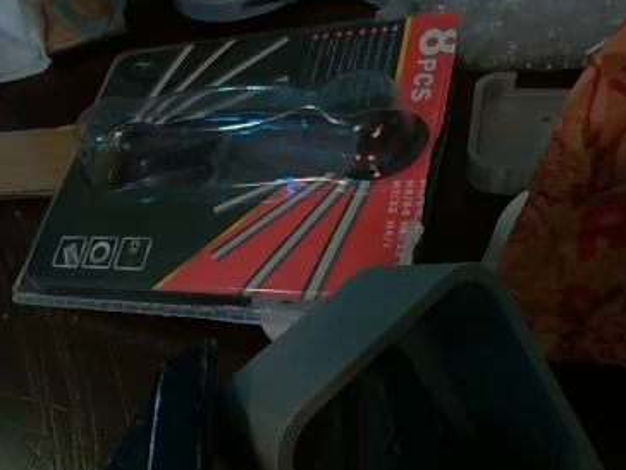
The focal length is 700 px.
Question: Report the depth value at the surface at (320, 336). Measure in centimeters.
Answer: approximately 10.0cm

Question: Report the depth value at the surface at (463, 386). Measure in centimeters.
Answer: approximately 11.1cm

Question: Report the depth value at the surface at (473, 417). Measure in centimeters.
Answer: approximately 11.2cm

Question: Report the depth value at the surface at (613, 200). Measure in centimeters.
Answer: approximately 13.1cm

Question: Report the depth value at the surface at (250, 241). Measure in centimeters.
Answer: approximately 19.3cm

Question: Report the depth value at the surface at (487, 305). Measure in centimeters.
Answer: approximately 10.2cm

